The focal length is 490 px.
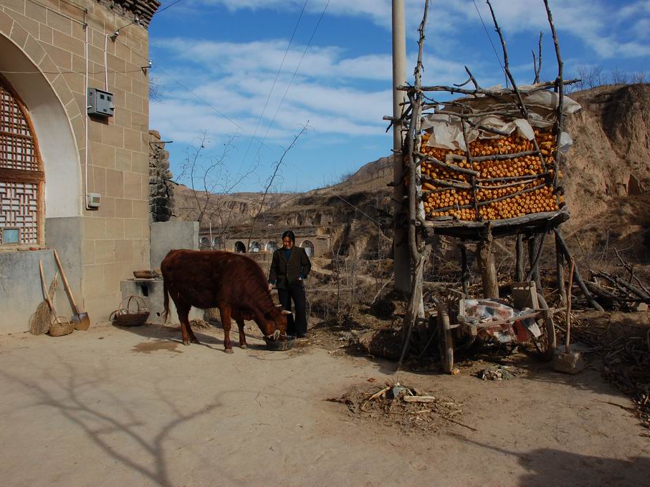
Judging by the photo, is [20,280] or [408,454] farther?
[20,280]

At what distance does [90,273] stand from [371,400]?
583cm

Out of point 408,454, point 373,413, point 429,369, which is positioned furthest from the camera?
point 429,369

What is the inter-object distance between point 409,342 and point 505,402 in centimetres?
171

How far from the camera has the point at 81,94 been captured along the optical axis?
27.6 feet

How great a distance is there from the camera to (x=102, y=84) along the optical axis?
880cm

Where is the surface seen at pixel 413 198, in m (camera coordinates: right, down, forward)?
(1.13, -0.57, 6.17)

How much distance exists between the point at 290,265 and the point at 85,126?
4.30 meters

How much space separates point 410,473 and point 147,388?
10.4 feet

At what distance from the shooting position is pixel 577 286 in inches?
340

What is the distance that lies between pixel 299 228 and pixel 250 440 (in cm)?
2779

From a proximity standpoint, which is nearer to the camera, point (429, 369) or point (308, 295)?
point (429, 369)

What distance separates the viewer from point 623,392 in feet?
16.2

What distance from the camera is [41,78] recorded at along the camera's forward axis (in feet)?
25.8

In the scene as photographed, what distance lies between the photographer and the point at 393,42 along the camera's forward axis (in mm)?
8736

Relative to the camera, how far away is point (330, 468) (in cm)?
365

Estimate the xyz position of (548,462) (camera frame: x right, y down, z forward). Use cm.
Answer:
(170, 167, 366)

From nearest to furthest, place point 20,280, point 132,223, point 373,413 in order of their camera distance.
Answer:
1. point 373,413
2. point 20,280
3. point 132,223

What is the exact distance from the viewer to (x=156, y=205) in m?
10.2

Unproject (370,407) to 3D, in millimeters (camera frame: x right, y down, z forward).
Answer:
(459, 1639, 4837)

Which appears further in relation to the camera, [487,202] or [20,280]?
[20,280]

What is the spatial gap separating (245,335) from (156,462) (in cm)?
474

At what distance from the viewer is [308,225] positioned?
32.4 meters
